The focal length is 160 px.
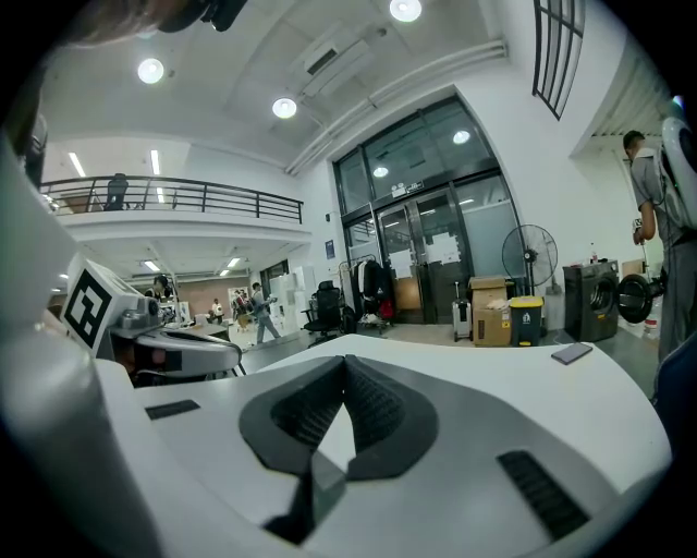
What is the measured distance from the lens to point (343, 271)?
3.876 metres

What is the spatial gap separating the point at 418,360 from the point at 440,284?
2.605 meters

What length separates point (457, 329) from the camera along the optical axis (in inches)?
76.26

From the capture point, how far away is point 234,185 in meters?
3.248

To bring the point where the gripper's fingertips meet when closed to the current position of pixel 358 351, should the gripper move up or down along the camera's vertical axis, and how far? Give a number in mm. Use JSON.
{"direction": "down", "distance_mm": 307}

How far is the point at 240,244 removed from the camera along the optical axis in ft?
12.249

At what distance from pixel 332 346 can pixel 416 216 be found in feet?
9.695

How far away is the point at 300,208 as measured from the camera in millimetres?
4679

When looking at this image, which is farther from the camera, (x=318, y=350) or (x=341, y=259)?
(x=341, y=259)

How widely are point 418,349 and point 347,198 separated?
420.4 cm

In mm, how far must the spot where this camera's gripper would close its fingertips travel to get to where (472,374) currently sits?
549

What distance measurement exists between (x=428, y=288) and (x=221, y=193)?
16.091 ft

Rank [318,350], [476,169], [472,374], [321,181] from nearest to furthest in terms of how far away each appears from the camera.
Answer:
[472,374] < [318,350] < [476,169] < [321,181]

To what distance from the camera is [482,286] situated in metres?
1.948

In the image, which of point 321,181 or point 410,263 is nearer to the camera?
point 410,263

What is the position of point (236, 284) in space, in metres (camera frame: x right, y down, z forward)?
(-4.331, 0.353, 5.732)

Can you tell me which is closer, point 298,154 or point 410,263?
point 410,263

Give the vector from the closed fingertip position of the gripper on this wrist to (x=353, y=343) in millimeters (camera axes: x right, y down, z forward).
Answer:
(38, 310, 735)

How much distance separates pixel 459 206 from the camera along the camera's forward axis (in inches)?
94.74

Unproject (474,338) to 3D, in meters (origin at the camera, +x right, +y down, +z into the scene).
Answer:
(1.648, 0.812, 1.753)

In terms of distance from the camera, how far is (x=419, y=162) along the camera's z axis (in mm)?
2818

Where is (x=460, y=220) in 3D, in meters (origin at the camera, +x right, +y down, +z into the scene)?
(1.930, -0.949, 2.422)

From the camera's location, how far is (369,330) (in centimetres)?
319.9

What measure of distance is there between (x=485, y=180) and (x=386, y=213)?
200.9 cm

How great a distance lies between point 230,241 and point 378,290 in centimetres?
344.0

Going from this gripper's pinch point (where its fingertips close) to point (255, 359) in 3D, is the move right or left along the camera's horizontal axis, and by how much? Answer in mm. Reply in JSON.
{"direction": "left", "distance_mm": 1665}

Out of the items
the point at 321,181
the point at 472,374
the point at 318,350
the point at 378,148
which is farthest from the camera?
the point at 321,181
